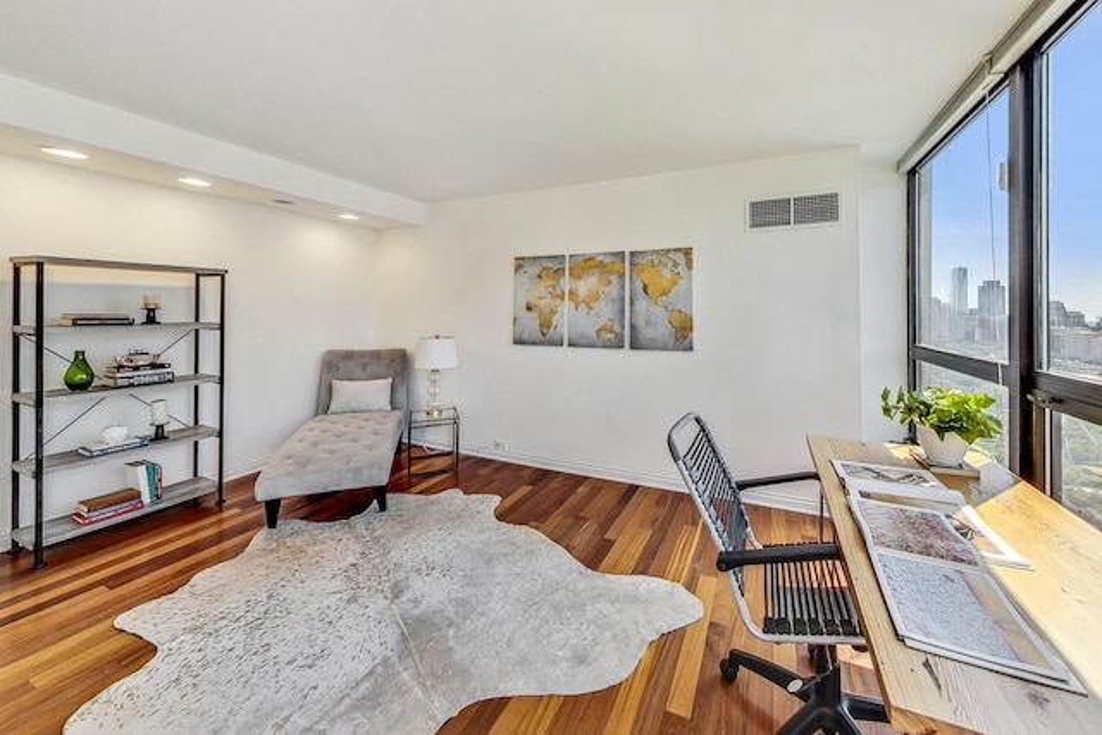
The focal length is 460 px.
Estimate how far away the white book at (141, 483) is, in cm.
308.4
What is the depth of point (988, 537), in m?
1.243
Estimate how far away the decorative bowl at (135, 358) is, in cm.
307.9
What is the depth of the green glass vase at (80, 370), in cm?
278.1
